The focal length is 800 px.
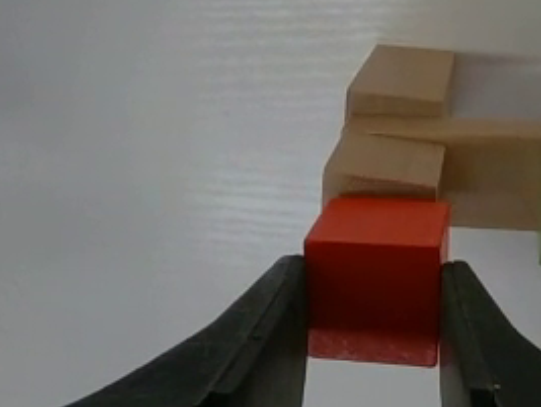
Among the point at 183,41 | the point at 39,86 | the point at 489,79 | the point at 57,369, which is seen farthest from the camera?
the point at 57,369

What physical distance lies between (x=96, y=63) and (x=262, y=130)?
58 mm

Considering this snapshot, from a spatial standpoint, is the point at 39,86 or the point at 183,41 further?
the point at 39,86

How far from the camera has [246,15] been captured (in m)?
0.25

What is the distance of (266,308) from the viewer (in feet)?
0.38

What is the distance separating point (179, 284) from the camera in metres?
0.30

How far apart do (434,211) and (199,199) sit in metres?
0.14

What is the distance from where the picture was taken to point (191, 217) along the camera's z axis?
0.28 meters

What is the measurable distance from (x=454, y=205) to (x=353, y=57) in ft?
0.26

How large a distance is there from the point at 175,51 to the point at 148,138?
32 millimetres

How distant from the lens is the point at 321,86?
25.1 cm

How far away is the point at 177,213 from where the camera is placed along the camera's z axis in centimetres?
28.4

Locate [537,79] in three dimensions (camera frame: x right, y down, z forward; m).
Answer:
(0.081, -0.037, 0.231)

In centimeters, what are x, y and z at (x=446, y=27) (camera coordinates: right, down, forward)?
(5.3, -5.3, 23.2)

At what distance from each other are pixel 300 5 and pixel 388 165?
91 mm

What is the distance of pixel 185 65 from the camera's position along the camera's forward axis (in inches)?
10.26

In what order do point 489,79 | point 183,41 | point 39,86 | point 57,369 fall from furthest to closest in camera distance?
point 57,369
point 39,86
point 183,41
point 489,79

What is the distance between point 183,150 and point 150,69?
0.094ft

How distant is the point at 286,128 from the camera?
0.26m

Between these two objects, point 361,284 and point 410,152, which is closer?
point 361,284

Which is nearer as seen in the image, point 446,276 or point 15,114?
point 446,276

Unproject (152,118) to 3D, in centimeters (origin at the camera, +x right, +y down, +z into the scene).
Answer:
(-3.8, -2.8, 27.1)

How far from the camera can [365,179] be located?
0.17 metres
